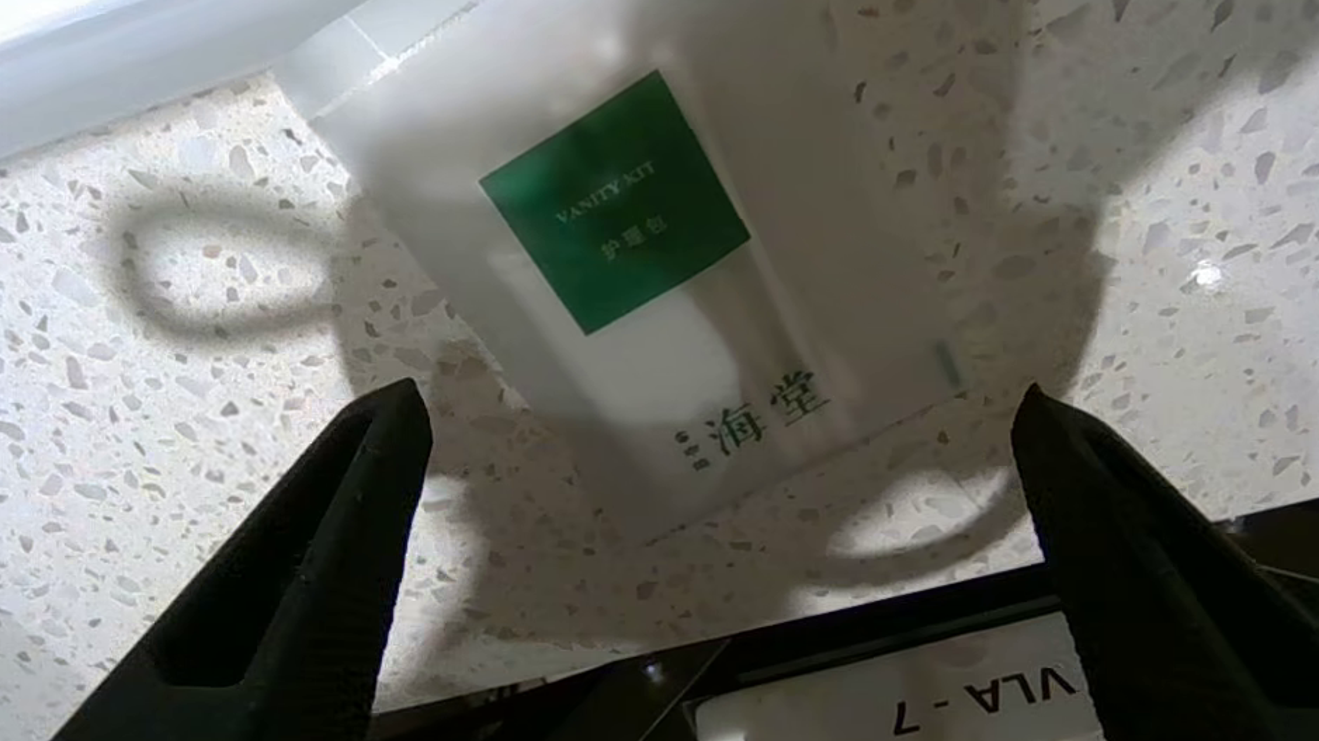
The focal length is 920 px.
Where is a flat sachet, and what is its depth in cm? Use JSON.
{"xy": [651, 272], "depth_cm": 14.1}
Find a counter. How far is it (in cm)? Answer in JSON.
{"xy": [1224, 230], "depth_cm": 14.2}
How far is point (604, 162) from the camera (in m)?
0.13
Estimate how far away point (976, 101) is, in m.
0.13
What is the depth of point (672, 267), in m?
0.14
